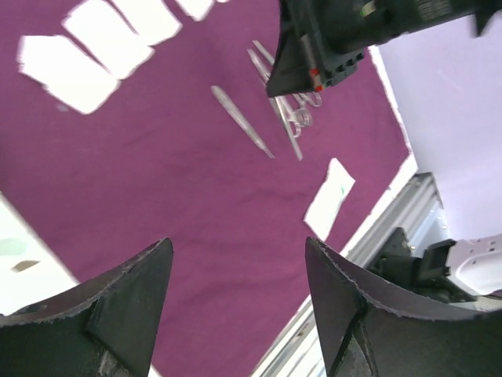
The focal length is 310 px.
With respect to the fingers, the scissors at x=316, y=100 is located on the right.
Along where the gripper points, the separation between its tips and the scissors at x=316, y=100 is 34.6cm.
